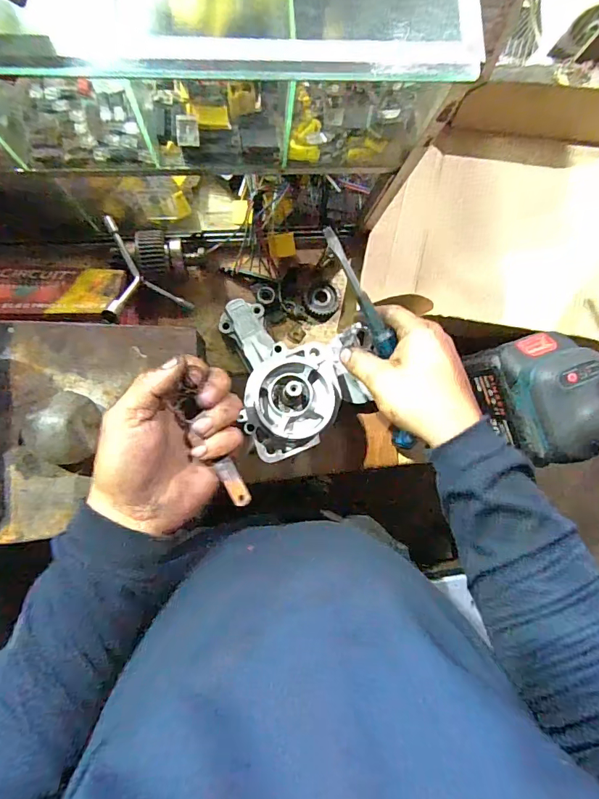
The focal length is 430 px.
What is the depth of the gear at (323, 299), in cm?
49.3
